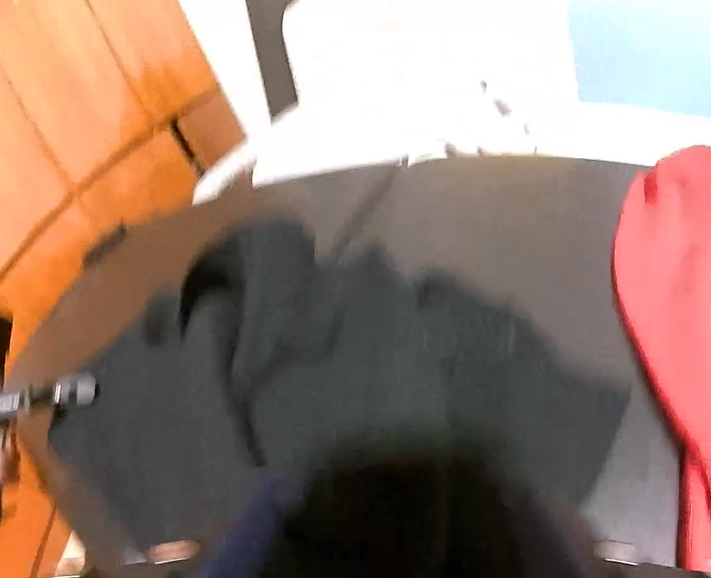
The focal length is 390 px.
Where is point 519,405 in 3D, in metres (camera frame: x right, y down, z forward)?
(0.085, 0.059, 0.186)

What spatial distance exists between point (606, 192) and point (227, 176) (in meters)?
0.836

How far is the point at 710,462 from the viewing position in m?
0.113

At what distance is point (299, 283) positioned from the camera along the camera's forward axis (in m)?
0.322

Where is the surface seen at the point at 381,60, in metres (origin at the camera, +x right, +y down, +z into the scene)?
(0.052, -0.627, 0.939)

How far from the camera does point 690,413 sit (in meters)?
0.137

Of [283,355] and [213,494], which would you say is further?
[283,355]

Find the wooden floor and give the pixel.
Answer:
(13, 110)

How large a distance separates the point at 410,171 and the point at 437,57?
2.067ft

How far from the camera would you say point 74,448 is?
0.313 metres

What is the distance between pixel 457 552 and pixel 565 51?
38.58 inches

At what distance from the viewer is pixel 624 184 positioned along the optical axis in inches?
12.18

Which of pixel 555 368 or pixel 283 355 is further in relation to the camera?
pixel 283 355

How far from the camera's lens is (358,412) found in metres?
0.213

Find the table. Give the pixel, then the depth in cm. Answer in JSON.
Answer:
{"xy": [522, 206], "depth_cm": 32.8}

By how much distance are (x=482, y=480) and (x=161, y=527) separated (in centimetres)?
21.0

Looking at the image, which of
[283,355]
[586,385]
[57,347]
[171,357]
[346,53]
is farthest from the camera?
[346,53]

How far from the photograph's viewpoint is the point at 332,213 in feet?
1.423

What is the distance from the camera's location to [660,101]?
63.5cm
